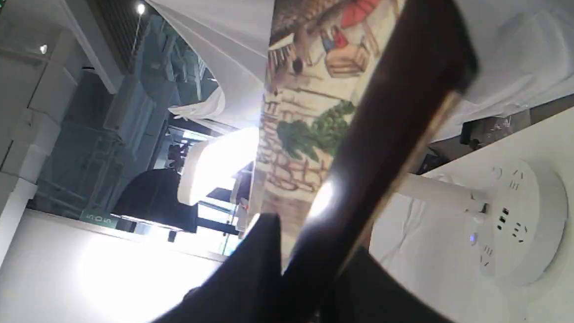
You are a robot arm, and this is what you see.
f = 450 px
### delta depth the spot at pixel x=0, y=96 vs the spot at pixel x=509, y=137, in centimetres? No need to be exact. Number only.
337

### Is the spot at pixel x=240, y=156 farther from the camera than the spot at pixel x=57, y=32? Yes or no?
No.

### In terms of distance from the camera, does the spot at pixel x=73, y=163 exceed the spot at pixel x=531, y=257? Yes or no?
Yes.

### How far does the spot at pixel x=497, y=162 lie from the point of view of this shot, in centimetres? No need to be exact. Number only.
54

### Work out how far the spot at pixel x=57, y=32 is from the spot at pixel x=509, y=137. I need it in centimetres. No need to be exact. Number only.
442

